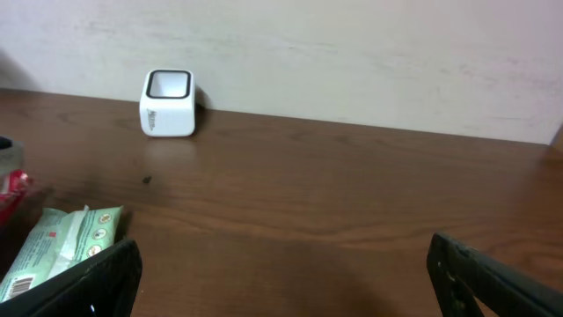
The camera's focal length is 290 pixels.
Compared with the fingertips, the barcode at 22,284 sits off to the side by 20.8cm to the left.
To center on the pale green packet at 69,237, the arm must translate left.
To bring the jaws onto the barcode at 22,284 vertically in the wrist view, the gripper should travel 11.8cm down.
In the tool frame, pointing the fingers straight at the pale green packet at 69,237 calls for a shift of 19.7cm to the left and 10.6cm down.
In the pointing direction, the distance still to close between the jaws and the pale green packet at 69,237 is 13.6cm.
